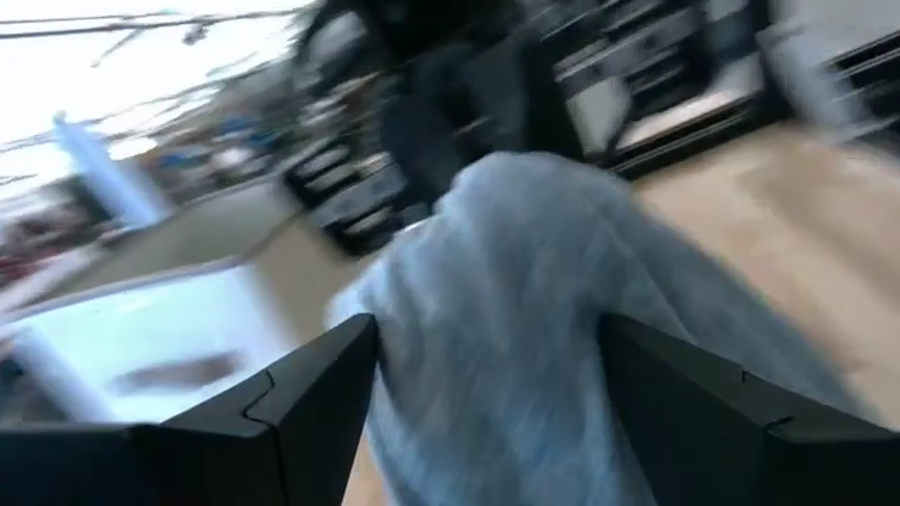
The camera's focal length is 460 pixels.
sideways move needed to align with the grey garment at (535, 294)? Right by 0.3 in.
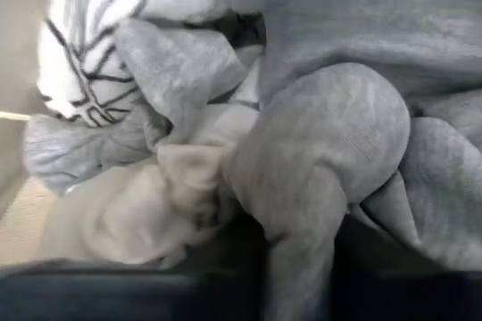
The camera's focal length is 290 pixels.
sideways move needed to align with the grey garment at (336, 142)? Right by 0.4 in.
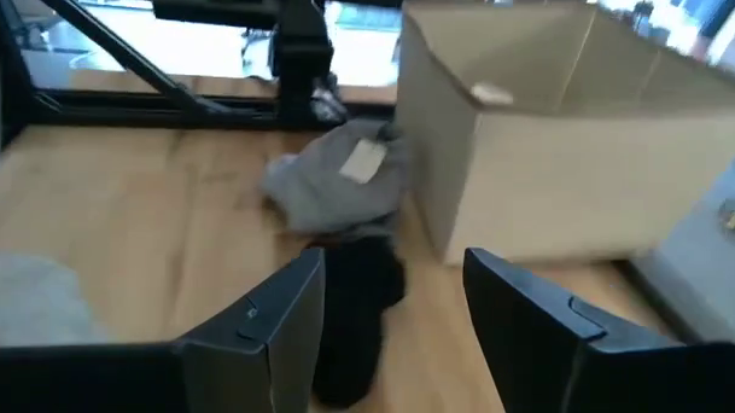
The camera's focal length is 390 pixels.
sideways move needed to align with the black garment at (353, 298)? Left by 0.9 in.
